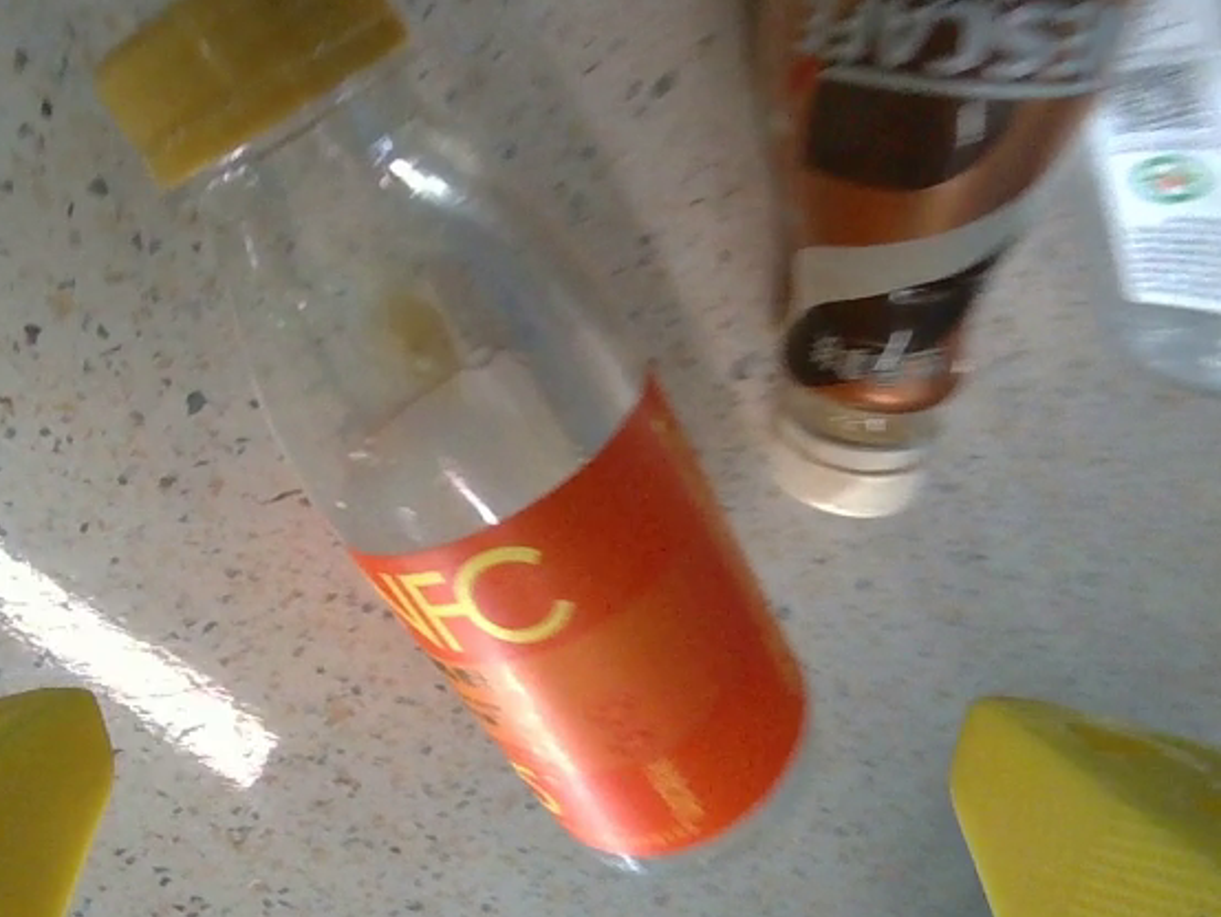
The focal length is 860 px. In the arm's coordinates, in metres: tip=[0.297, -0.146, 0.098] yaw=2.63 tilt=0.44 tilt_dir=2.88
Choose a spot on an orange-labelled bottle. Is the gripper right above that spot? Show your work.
Orange-labelled bottle: at (582, 666)
Spot straight below the gripper: (434, 592)
Gap right in the picture ≈ 0.019 m
Gap up in the picture ≈ -0.014 m
Picture right, in the arm's axes = (cos(yaw), sin(yaw)) = (cos(2.63), sin(2.63)) = (-0.872, 0.490)
Picture up, in the arm's axes = (-sin(yaw), cos(yaw)) = (-0.490, -0.872)
Move = gap right × picture right + gap up × picture up = 0.019 × (-0.872, 0.490) + (-0.014) × (-0.490, -0.872) = (-0.010, 0.022) m
Goal = tip + move = (0.297, -0.146) + (-0.010, 0.022) = (0.287, -0.124) m
Length of the move = √((-0.010)² + 0.022²) = 0.024 m
Lined up (within 0.02 m)? 0.024 ≥ 0.02, so no
